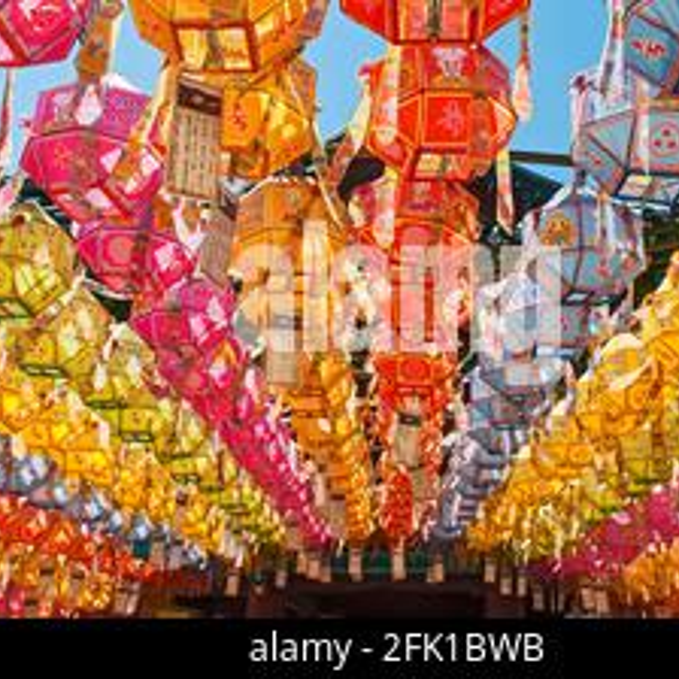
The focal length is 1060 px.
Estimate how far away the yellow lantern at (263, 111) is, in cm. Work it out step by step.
Endpoints: (304, 59), (229, 173)
Real size ≈ 42.5 cm
Size in the image = sqrt((304 - 229)^2 + (173 - 59)^2) = 136 px
Distance = focal length * real size / size in the image = 1060 * 42.5 / 136 = 331.2 cm
